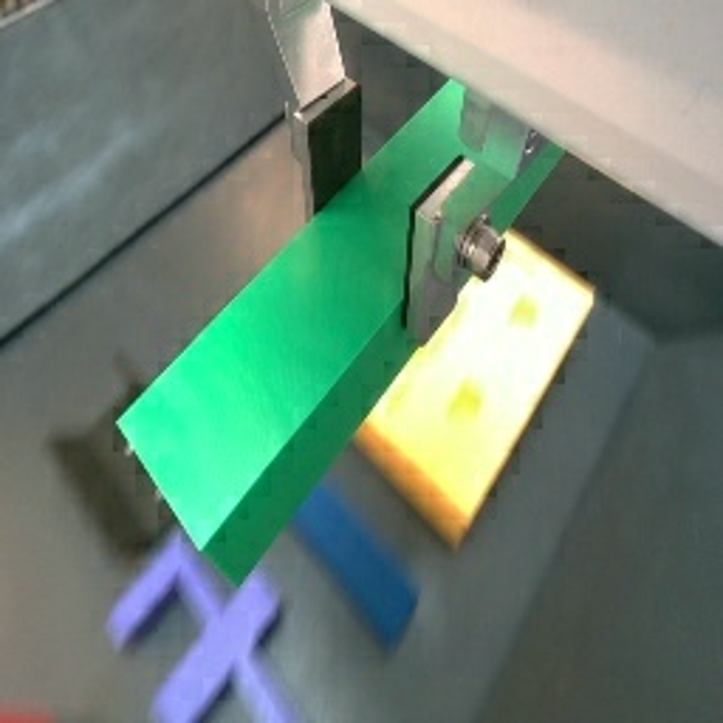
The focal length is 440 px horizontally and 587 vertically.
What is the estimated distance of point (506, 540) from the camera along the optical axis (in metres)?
0.397

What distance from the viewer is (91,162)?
20.57 inches

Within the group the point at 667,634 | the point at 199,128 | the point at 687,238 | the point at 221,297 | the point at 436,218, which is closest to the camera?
the point at 436,218

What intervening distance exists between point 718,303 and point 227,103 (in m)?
0.604

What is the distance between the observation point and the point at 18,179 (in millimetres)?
485

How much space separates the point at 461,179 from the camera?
116mm

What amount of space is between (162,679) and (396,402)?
0.257 metres

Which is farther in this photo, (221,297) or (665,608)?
(221,297)

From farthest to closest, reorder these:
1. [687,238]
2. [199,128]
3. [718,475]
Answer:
[199,128], [687,238], [718,475]

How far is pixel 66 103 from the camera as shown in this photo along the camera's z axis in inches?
19.91

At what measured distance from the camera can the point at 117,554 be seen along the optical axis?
0.392 metres

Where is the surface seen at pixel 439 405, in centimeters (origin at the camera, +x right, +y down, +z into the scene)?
(7.6, 2.9, 39.3)

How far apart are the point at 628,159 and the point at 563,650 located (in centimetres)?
34.5

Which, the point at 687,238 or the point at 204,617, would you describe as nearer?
the point at 204,617

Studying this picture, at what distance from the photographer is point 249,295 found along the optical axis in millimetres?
132

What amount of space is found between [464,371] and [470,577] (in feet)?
0.450

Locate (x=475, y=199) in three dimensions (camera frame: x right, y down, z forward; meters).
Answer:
(0.031, -0.031, 0.113)

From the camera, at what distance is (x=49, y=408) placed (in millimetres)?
454

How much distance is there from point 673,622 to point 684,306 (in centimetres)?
26.3

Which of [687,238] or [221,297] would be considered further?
[221,297]

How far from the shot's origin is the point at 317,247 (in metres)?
0.140

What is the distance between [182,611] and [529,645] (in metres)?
0.288

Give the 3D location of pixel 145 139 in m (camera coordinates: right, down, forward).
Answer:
(-0.263, -0.210, 0.553)
